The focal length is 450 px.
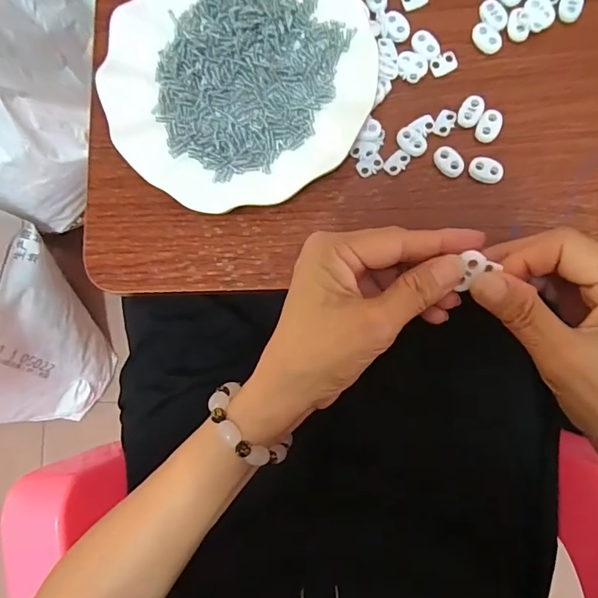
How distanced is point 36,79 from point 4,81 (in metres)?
0.034

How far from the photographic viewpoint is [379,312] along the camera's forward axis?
20.5 cm

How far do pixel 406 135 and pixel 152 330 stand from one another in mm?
285

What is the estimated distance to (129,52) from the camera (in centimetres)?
33.7

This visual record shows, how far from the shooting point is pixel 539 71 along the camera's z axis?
1.021 ft

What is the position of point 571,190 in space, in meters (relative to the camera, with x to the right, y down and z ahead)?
(0.187, -0.073, 0.298)

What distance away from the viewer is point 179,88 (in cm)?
33.4

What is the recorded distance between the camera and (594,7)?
0.314 metres

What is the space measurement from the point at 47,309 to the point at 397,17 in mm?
636

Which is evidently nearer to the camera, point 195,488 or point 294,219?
point 195,488

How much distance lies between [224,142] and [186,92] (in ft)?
0.152

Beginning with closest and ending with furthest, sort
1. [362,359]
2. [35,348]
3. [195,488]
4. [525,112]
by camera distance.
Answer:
[362,359] < [195,488] < [525,112] < [35,348]

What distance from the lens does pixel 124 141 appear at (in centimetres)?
32.4

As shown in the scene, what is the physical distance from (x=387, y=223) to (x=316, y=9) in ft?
0.510

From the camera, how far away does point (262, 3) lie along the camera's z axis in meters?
0.331

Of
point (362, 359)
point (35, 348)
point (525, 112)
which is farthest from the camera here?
point (35, 348)

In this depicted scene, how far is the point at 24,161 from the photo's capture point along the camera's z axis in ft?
2.157

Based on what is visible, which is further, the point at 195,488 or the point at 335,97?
the point at 335,97

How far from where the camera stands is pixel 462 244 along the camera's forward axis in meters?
0.224

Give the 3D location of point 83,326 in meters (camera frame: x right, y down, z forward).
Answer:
(-0.364, 0.050, 0.785)

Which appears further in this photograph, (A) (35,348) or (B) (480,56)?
(A) (35,348)

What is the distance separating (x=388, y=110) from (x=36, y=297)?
60.6 centimetres

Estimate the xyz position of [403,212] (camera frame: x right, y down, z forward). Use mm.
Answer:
(75, -60, 320)
